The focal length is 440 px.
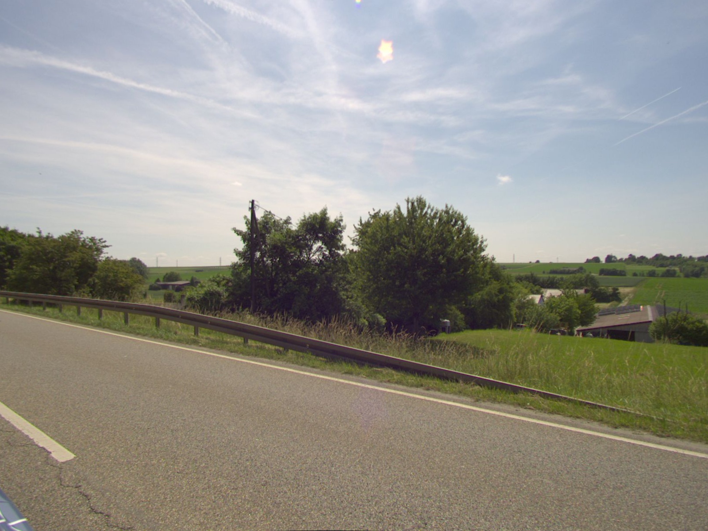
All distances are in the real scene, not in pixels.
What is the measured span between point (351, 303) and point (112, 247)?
1611 centimetres

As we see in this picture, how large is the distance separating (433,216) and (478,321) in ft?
154

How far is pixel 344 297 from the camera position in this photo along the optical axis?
3325cm

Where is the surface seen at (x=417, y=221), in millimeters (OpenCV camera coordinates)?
(3439, -2276, 23980)

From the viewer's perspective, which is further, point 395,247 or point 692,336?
point 692,336

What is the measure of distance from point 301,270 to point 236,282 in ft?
18.7

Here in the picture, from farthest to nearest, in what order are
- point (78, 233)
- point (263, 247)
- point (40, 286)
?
1. point (263, 247)
2. point (78, 233)
3. point (40, 286)

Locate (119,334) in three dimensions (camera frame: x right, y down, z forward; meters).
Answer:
(-6.24, 1.79, 11.46)

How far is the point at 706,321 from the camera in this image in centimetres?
6245

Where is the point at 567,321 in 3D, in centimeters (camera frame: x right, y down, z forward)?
(3526, 901, 7507)

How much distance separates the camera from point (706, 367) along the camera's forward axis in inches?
743

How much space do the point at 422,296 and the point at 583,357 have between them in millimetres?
8193

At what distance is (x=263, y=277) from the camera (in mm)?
36820

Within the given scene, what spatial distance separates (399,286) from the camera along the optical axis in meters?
24.2

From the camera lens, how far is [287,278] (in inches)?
1293

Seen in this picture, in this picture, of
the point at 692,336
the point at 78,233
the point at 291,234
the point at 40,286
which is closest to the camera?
the point at 40,286

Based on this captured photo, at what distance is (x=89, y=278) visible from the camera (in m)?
24.1

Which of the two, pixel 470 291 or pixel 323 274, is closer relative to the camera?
pixel 470 291

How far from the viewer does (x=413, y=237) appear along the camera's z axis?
2603 centimetres

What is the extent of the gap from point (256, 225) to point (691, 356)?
2746 centimetres

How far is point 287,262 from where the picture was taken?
1266 inches

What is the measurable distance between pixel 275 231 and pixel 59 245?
1757 cm

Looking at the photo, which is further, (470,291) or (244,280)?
(244,280)
